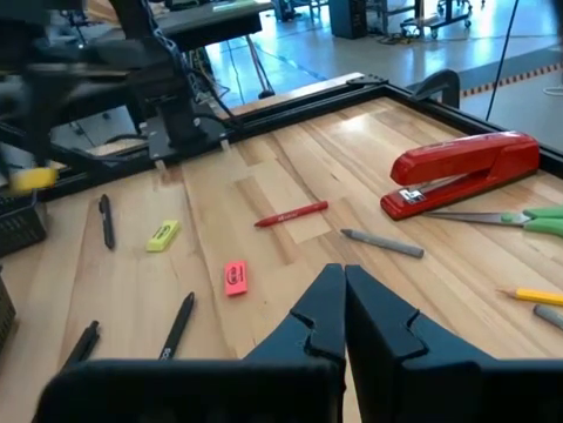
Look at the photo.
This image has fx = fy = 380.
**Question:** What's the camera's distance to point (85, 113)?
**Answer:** Roughly 93.2 centimetres from the viewpoint.

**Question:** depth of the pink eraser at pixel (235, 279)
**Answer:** Roughly 36.6 centimetres.

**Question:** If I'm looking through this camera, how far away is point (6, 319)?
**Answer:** I'd estimate 37.3 centimetres.

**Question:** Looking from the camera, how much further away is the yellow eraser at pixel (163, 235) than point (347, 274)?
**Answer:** 35.8 centimetres behind.

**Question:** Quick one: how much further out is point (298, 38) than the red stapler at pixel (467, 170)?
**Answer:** Just about 464.0 centimetres.

